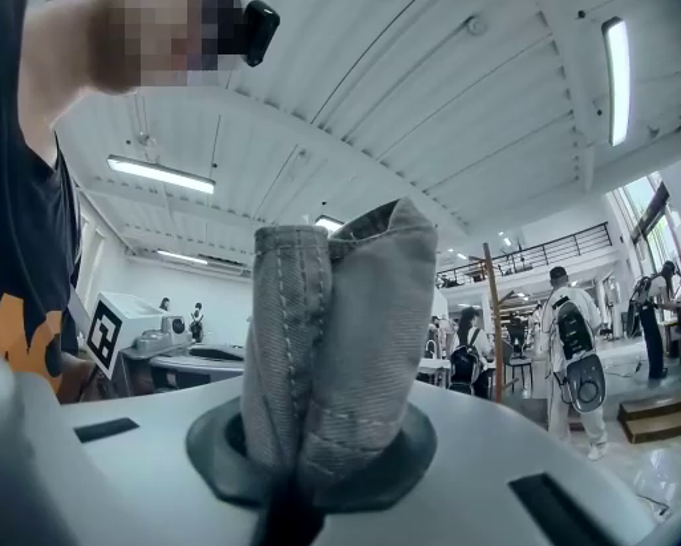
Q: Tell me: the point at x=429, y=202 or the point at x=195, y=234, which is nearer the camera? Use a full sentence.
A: Out of the point at x=429, y=202 and the point at x=195, y=234, closest to the camera is the point at x=429, y=202.
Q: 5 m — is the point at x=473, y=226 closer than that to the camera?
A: Yes.
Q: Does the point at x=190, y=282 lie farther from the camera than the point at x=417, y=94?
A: Yes.
